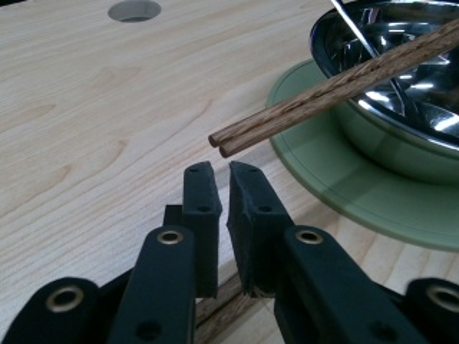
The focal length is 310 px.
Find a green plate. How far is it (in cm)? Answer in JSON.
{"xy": [436, 217], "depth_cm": 14.5}
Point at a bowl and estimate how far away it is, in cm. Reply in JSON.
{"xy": [431, 145], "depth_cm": 11.5}
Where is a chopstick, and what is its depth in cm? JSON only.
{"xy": [346, 85], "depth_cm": 11.9}
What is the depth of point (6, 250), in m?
0.14
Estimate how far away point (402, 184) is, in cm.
15.7
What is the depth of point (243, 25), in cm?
27.6
